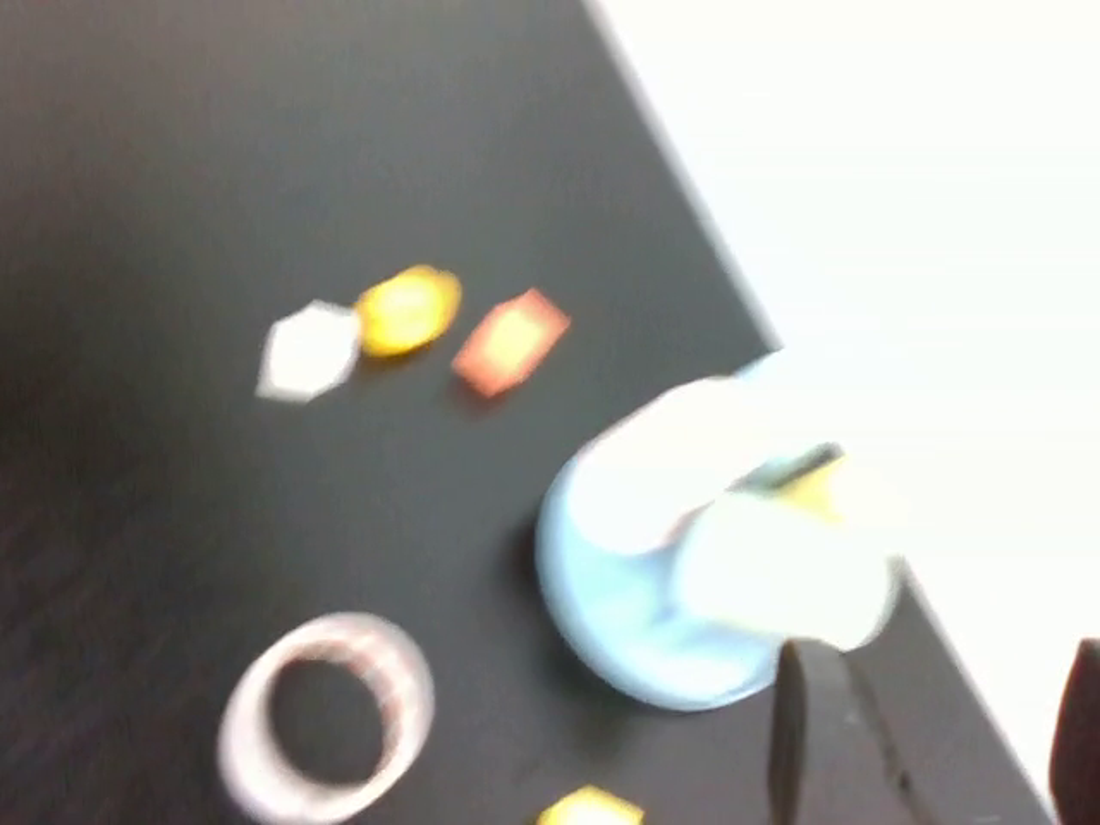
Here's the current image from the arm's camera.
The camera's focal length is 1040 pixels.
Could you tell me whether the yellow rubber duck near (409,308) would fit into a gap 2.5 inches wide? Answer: Yes.
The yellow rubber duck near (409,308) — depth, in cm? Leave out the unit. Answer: 64.4
